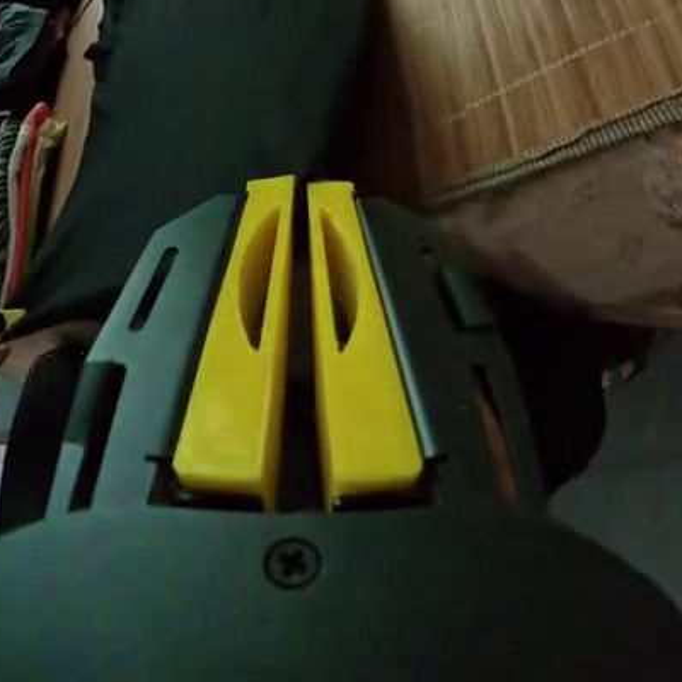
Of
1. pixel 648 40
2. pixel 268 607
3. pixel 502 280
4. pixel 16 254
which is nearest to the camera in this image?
pixel 268 607

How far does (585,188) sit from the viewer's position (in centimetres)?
23.4

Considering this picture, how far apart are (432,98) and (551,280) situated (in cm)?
14.7

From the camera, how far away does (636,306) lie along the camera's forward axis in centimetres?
31.1

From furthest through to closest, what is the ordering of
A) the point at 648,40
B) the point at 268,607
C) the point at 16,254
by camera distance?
the point at 16,254 > the point at 648,40 > the point at 268,607

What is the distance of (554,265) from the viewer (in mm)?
289

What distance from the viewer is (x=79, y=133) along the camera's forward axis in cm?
86.4

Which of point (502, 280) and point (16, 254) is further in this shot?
point (16, 254)

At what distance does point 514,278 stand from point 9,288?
0.99m

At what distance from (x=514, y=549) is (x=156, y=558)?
0.04 metres

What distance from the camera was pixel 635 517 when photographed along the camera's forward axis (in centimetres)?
78.6

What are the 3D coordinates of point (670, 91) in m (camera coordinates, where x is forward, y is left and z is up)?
(0.181, -0.167, 0.109)

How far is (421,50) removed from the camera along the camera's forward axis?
0.29 meters

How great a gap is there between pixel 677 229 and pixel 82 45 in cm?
134.5

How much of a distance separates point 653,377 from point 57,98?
1.58 metres

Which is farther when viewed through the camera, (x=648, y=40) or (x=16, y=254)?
(x=16, y=254)

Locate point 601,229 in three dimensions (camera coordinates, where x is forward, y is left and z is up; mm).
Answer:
(253, -154, 57)

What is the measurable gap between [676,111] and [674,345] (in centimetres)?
72.7

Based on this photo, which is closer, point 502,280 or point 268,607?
point 268,607

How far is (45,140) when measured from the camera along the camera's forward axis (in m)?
0.92

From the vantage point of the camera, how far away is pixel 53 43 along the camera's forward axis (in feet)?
3.47

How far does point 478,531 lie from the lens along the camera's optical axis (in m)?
0.06

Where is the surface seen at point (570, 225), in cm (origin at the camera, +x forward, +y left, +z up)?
(25.8, -13.6, 6.1)
